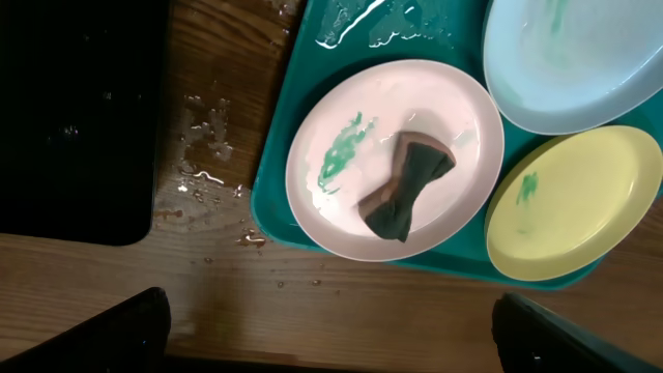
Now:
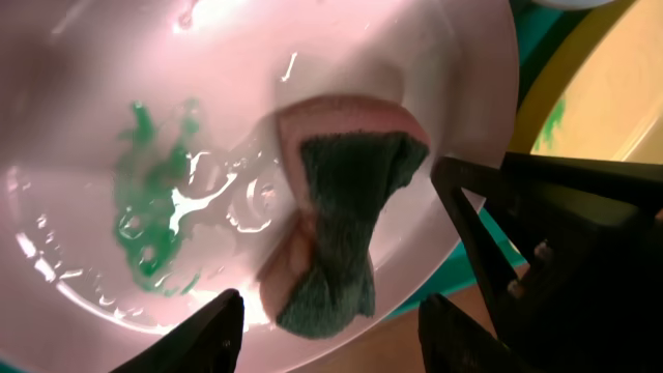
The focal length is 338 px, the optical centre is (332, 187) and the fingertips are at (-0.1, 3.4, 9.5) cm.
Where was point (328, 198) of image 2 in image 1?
[410, 169]
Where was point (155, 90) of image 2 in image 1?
[367, 109]
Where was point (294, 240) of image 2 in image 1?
[384, 189]
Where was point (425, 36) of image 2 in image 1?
[468, 123]
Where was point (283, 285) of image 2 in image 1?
[373, 205]
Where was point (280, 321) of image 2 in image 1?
[366, 220]
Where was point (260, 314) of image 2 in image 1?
[356, 219]
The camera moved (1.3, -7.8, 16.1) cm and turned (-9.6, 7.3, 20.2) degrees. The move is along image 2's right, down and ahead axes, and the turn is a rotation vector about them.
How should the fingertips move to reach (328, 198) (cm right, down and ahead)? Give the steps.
Same point in image 1: (410, 169)
Lens distortion: small
Without the rotation = (410, 169) rotated by (9.6, -7.3, -20.2) degrees = (347, 94)
Disparity in y = 94 − 198 = -104 px
Pixels from centre = 94 − 187 = -93 px
Depth = (focal length × move down − pixels from centre × move ahead) / disparity = (338 × (-7.8) − (-93) × 16.1) / (-104) = (-2636.4 − (-1497.3)) / (-104) = -1139.1 / (-104) = 11.0 cm
Right of the camera = (x − centre x) × depth / focal length = (328 − 332) × 11.0 / 338 = -0.1 cm
Down from the camera = (y − centre y) × depth / focal length = (198 − 187) × 11.0 / 338 = 0.4 cm
Offset = (right, down, depth) − fingertips = (-0.1, 0.4, 11.0) − (-0.1, 3.4, 9.5) = (0.0, -3.0, 1.5) cm
Is that point where the fingertips would close? no
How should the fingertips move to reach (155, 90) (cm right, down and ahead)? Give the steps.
Same point in image 1: (367, 109)
Lens distortion: small
Without the rotation = (367, 109) rotated by (9.6, -7.3, -20.2) degrees = (284, 47)
Disparity in x = 284 − 155 = 129 px
Pixels from centre = 284 − 332 = -48 px
Depth = (focal length × move right − pixels from centre × move ahead) / disparity = (338 × 1.3 − (-48) × 16.1) / 129 = (439.4 − (-772.8)) / 129 = 1212.2 / 129 = 9.4 cm
Right of the camera = (x − centre x) × depth / focal length = (155 − 332) × 9.4 / 338 = -4.9 cm
Down from the camera = (y − centre y) × depth / focal length = (90 − 187) × 9.4 / 338 = -2.7 cm
Offset = (right, down, depth) − fingertips = (-4.9, -2.7, 9.4) − (-0.1, 3.4, 9.5) = (-4.8, -6.1, -0.1) cm
Is that point where the fingertips would close? no
